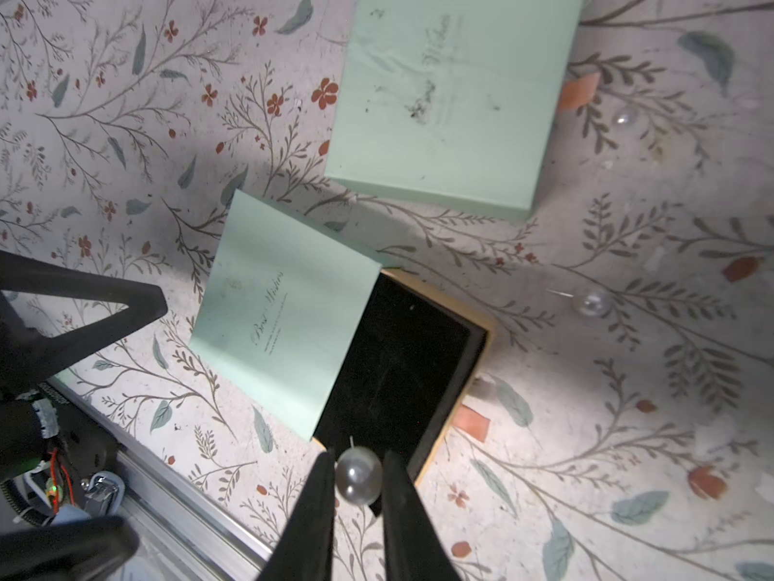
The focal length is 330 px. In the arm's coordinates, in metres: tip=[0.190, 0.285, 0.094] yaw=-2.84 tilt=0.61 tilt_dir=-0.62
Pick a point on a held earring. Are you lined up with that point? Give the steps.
Held earring: at (358, 477)
Going straight down, the gripper lands at: (364, 471)
Gap right in the image: about 0.003 m
Gap up in the image: about 0.004 m
Image right, in the arm's axes = (cos(yaw), sin(yaw)) = (cos(-2.84), sin(-2.84)) = (-0.955, -0.297)
Image up, in the arm's axes = (-sin(yaw), cos(yaw)) = (0.297, -0.955)
Move = gap right * image right + gap up * image up = 0.003 * (-0.955, -0.297) + 0.004 * (0.297, -0.955) = (-0.002, -0.005) m
Goal = tip + move = (0.190, 0.285) + (-0.002, -0.005) = (0.188, 0.280) m
Distance to move = sqrt((-0.002)^2 + (-0.005)^2) = 0.005 m
Lined up (within 0.02 m)? 0.005 < 0.02, so yes
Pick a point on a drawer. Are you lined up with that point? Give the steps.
Drawer: at (400, 372)
Going straight down, the gripper lands at: (364, 471)
Gap right in the image: about -0.003 m
Gap up in the image: about 0.016 m
Image right, in the arm's axes = (cos(yaw), sin(yaw)) = (cos(-2.84), sin(-2.84)) = (-0.955, -0.297)
Image up, in the arm's axes = (-sin(yaw), cos(yaw)) = (0.297, -0.955)
Move = gap right * image right + gap up * image up = -0.003 * (-0.955, -0.297) + 0.016 * (0.297, -0.955) = (0.008, -0.014) m
Goal = tip + move = (0.190, 0.285) + (0.008, -0.014) = (0.198, 0.271) m
Distance to move = sqrt(0.008^2 + (-0.014)^2) = 0.016 m
Lined up (within 0.02 m)? 0.016 < 0.02, so yes
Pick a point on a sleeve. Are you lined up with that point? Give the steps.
Sleeve: at (284, 311)
Going straight down, the gripper lands at: (364, 471)
Gap right in the image: about -0.065 m
Gap up in the image: about 0.039 m
Image right, in the arm's axes = (cos(yaw), sin(yaw)) = (cos(-2.84), sin(-2.84)) = (-0.955, -0.297)
Image up, in the arm's axes = (-sin(yaw), cos(yaw)) = (0.297, -0.955)
Move = gap right * image right + gap up * image up = -0.065 * (-0.955, -0.297) + 0.039 * (0.297, -0.955) = (0.074, -0.018) m
Goal = tip + move = (0.190, 0.285) + (0.074, -0.018) = (0.264, 0.267) m
Distance to move = sqrt(0.074^2 + (-0.018)^2) = 0.076 m
Lined up (within 0.02 m)? 0.076 >= 0.02, so no
